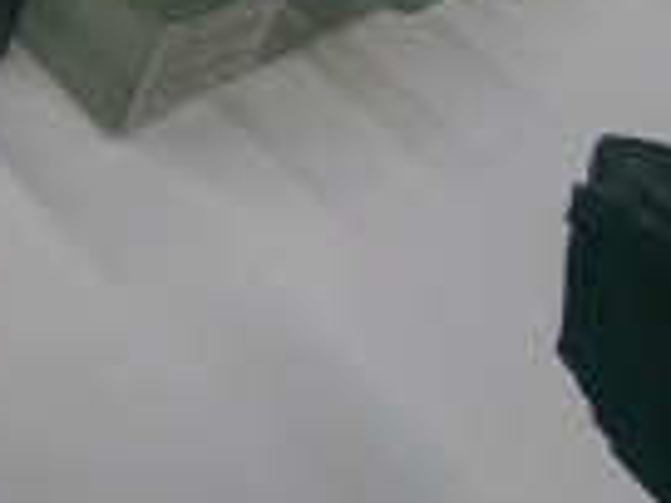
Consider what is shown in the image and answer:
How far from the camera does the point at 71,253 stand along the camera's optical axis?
0.579 ft

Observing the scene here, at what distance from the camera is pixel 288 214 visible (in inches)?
7.94

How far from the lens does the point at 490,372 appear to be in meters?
0.200

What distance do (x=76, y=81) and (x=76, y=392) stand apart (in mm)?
61

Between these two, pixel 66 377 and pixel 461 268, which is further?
pixel 461 268

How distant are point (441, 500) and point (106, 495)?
0.177 feet

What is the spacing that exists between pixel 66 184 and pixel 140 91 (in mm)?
21

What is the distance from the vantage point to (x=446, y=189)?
0.224 metres

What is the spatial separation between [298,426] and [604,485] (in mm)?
53

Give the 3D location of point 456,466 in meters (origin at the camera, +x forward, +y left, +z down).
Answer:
(0.185, -0.018, 0.034)

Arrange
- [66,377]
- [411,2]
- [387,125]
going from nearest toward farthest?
[66,377] → [411,2] → [387,125]

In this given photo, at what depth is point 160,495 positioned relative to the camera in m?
0.159

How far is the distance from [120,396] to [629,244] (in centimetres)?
9.6

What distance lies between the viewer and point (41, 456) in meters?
0.154

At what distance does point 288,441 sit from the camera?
0.570 ft

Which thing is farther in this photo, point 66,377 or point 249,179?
point 249,179

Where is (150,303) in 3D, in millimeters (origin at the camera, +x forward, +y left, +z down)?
(178, 31, 9)

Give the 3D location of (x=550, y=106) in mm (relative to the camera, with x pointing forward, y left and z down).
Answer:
(254, -46, -33)

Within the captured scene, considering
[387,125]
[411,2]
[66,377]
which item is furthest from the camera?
[387,125]

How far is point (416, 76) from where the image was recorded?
242 millimetres

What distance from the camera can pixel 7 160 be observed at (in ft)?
0.597
